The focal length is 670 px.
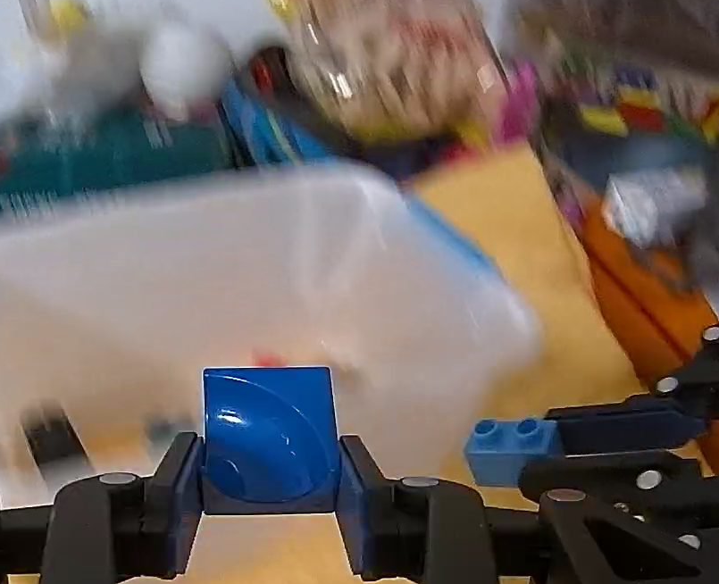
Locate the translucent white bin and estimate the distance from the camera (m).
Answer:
(233,309), 0.412 m

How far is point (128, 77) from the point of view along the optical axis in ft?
1.99

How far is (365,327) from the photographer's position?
0.44 m

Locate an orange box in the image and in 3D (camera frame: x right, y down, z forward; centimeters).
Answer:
(643,293), at (23.4, 0.0, 51.5)

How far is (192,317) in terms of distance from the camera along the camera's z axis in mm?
396

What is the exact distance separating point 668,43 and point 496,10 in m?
0.24

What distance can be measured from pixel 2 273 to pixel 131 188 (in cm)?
27.0

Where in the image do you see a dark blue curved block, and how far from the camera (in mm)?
(270, 438), 137 mm

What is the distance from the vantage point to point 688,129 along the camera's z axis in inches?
23.70

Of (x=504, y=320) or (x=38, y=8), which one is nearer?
(x=504, y=320)

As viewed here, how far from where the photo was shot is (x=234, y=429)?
13.6 centimetres

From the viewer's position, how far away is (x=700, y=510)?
194mm

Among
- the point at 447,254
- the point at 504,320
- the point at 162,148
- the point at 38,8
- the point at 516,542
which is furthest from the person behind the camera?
the point at 162,148

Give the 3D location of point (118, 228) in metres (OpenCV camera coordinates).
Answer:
(-0.127, -0.034, 0.339)

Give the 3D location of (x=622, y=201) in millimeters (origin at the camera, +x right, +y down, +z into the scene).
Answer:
(211, -71, 501)

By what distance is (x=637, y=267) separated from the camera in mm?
522

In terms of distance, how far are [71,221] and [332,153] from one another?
1.017ft

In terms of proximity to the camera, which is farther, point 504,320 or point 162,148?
point 162,148

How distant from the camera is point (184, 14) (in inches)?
23.71

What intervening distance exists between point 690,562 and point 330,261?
364 millimetres
